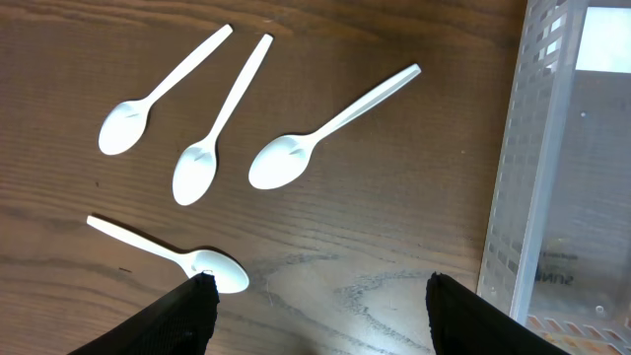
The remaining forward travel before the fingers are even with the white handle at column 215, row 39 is 0.230 m.
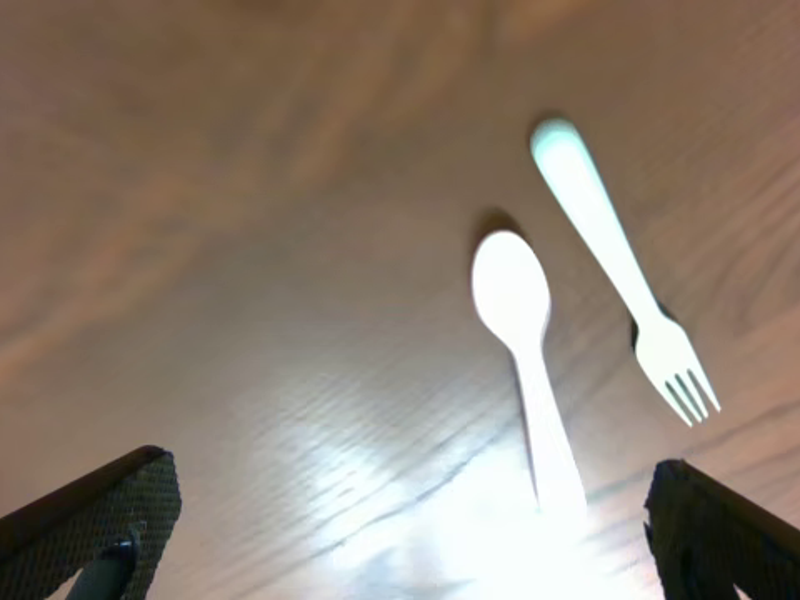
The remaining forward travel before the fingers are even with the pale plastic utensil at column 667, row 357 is 0.157 m.
